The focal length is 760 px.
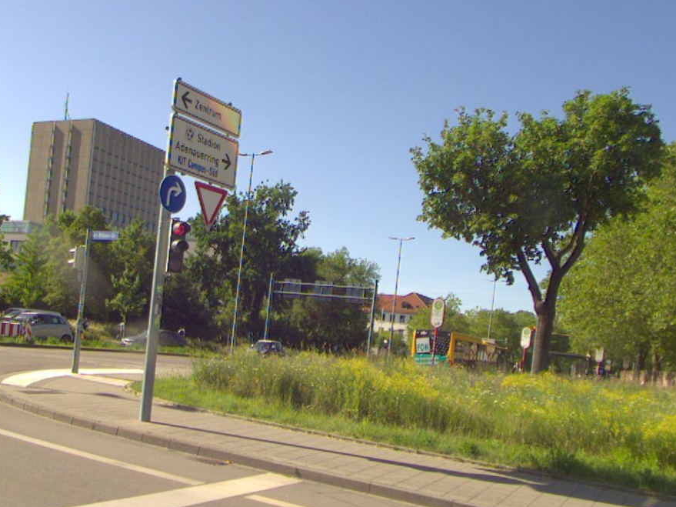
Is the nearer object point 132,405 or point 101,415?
point 101,415

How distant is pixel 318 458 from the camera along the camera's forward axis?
1032 cm

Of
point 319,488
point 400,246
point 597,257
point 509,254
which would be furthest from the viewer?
point 400,246

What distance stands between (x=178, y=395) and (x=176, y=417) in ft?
7.17

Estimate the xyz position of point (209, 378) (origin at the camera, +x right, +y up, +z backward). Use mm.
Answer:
(-2784, -2601, -16060)

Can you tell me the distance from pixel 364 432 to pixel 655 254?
38.1 meters

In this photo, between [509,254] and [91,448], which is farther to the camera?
[509,254]

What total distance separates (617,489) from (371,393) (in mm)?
4908

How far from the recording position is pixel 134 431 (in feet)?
35.1

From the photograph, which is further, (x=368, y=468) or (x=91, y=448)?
(x=368, y=468)

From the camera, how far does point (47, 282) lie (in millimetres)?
70647

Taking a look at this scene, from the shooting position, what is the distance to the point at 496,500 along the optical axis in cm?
907

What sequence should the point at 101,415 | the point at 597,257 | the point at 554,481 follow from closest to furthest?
the point at 554,481
the point at 101,415
the point at 597,257

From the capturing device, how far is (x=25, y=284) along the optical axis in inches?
2342

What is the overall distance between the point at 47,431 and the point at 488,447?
6.91 metres

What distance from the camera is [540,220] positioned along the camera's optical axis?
2594cm

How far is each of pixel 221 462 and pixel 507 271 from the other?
18.7 m

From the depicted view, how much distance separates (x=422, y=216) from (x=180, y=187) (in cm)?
1660

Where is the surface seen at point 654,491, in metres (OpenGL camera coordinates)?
(4.26, -3.13, -10.67)

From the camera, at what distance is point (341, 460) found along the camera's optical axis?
10441 mm

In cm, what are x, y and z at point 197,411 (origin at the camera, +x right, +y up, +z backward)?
(-260, -282, -1369)

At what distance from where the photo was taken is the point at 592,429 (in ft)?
42.1

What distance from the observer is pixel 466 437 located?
1336 cm
